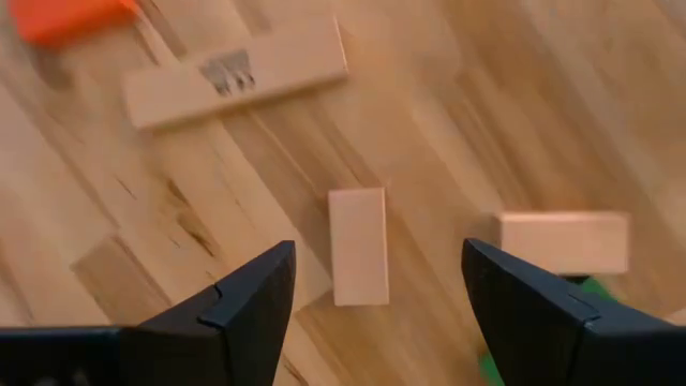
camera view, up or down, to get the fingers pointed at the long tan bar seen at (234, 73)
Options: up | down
up
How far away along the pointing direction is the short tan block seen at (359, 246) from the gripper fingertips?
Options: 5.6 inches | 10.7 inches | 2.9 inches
2.9 inches
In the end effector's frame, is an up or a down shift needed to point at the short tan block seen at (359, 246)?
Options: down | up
down
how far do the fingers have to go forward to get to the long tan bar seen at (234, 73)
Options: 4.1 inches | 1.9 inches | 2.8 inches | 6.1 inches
4.1 inches
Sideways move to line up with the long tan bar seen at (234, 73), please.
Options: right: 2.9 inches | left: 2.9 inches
left: 2.9 inches
